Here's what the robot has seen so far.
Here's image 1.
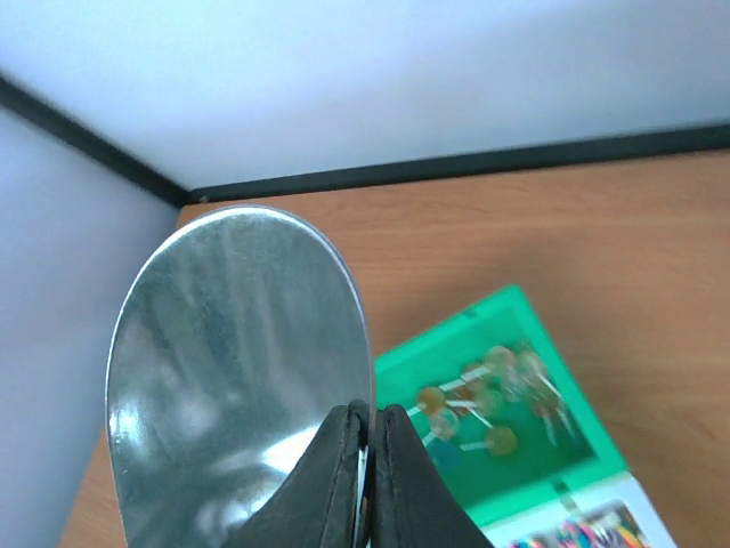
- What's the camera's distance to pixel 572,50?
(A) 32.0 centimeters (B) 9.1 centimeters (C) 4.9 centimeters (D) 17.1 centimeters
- (A)
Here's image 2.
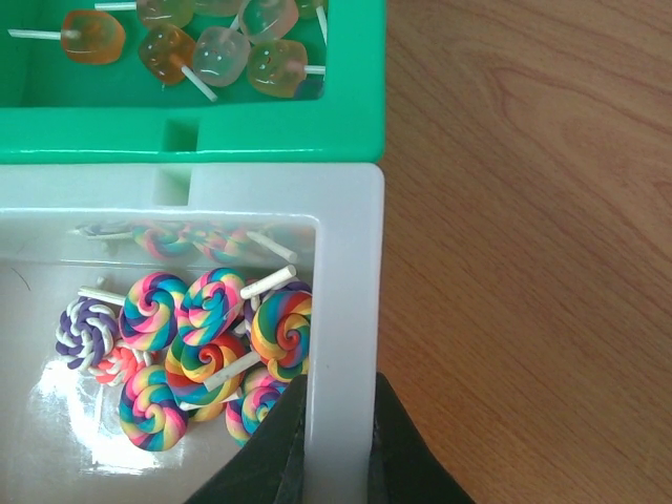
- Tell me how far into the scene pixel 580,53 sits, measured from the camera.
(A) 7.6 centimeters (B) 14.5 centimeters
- (B)
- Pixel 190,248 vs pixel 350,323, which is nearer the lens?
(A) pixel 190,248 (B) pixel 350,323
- (B)
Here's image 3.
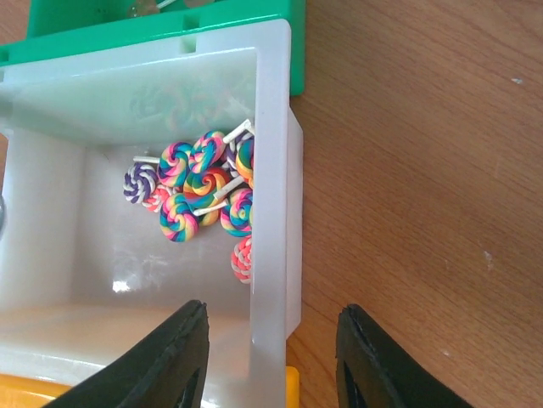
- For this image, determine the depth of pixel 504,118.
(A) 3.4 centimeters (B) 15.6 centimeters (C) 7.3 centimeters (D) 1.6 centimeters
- (B)
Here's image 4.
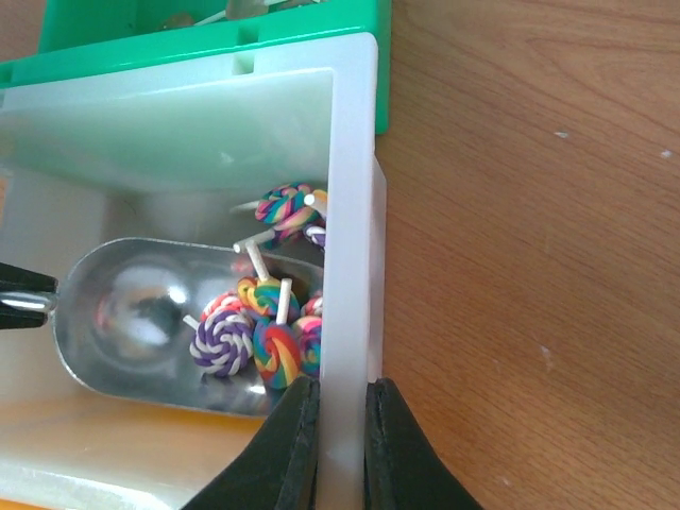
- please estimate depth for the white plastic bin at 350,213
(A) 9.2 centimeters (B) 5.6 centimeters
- (A)
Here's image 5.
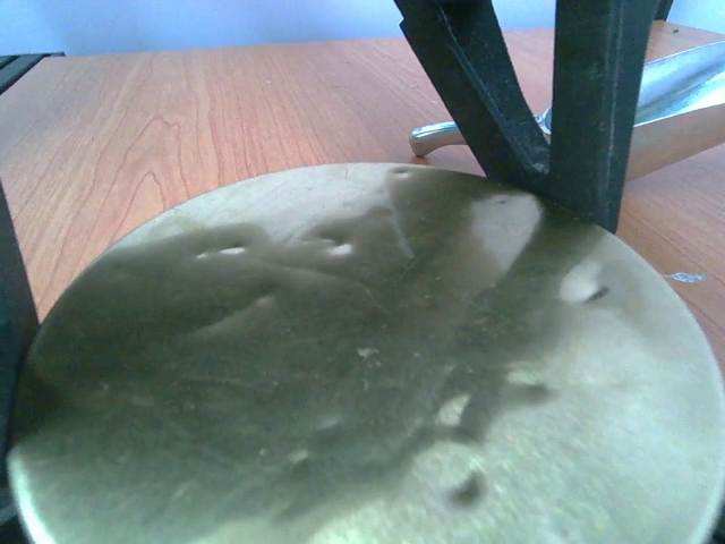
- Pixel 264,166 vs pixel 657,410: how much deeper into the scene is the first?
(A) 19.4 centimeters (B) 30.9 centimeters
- (A)
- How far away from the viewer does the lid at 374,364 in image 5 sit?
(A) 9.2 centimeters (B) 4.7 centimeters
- (B)
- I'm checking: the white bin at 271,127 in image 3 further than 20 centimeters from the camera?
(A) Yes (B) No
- (B)
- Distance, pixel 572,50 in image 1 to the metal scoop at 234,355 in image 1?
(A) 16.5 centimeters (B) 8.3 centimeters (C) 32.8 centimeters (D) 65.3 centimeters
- (C)
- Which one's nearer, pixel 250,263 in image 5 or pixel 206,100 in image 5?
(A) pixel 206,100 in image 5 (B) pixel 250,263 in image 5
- (B)
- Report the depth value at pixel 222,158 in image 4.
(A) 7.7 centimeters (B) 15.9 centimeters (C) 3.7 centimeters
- (B)
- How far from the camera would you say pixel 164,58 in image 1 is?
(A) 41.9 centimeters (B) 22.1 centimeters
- (A)
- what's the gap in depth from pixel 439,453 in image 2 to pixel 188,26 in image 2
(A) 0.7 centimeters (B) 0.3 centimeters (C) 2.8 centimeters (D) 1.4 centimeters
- (C)
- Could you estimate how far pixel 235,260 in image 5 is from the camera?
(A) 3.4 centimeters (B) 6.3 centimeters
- (B)
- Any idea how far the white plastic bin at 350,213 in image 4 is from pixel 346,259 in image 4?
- 1.1 centimeters
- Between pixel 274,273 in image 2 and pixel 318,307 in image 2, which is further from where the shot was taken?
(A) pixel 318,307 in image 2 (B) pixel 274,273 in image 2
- (B)
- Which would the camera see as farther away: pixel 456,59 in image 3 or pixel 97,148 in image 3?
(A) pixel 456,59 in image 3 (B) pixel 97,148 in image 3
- (B)
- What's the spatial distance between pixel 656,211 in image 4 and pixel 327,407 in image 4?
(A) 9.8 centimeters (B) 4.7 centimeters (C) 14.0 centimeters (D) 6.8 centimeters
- (C)
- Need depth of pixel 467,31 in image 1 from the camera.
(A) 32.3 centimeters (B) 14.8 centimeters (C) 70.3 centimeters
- (A)
